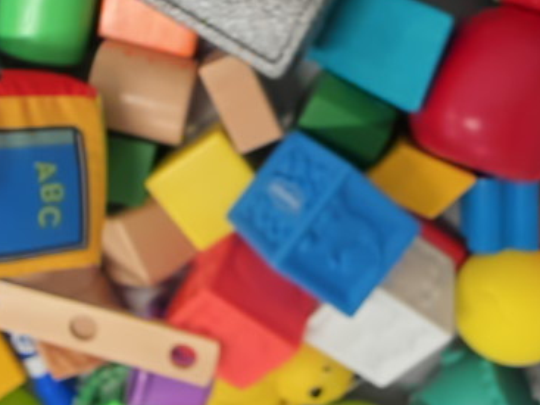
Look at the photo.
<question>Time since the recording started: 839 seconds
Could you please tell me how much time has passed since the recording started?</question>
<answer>839 seconds have passed since the recording started.</answer>
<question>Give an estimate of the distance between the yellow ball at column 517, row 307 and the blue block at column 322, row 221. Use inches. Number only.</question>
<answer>4.6</answer>
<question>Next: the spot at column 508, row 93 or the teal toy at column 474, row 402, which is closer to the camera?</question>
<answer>spot at column 508, row 93</answer>
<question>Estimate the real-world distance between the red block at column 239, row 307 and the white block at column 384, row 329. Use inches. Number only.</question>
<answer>2.8</answer>
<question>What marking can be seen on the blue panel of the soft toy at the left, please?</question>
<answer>The letters ABC</answer>
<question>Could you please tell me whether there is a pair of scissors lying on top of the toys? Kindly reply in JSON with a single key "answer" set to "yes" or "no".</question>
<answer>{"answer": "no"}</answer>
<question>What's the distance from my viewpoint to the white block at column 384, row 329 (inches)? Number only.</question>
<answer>14.1</answer>
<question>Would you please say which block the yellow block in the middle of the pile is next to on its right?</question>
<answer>The yellow block is next to the blue block with raised designs.</answer>
